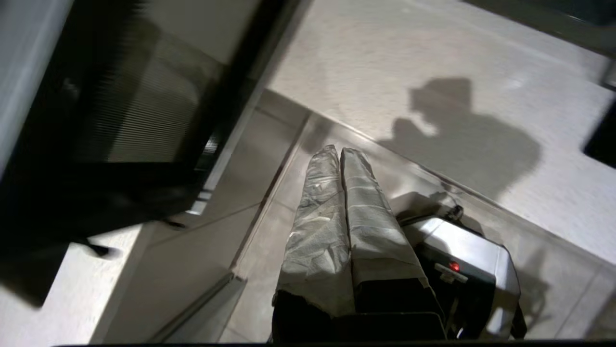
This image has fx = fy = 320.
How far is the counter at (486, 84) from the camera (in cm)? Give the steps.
Real size ≈ 19.4 cm
Edges: (442, 173), (518, 24)
Apparent size = sqrt((518 - 442)^2 + (173 - 24)^2) = 167 px
Distance from the camera = focal length * real size / apparent size = 320 * 19.4 / 167 = 37.2 cm
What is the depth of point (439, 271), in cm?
96.6
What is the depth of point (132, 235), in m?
0.470
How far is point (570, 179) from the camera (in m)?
0.371
